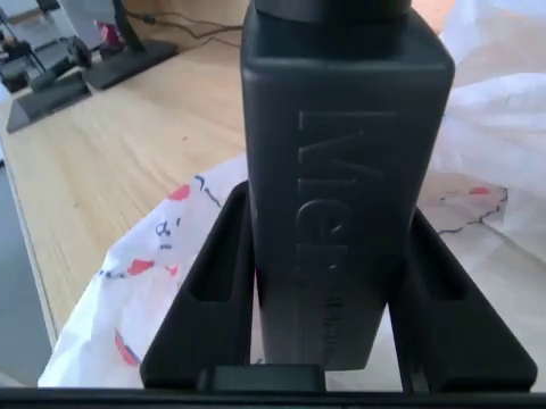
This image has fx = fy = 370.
The distance of the bottle seen at 339,170 from the bag seen at 543,216 is about 7.1 inches.
The camera sees the bag seen at 543,216 at a depth of 7.6 inches.
Relative to the camera, the bottle seen at 339,170 sits at a depth of 2.7 inches.
Looking through the camera, the point at 152,180 is about 15.4 inches away.
Taking the point at 162,353 as the reference, the point at 98,289 is farther away by 3.0 inches.
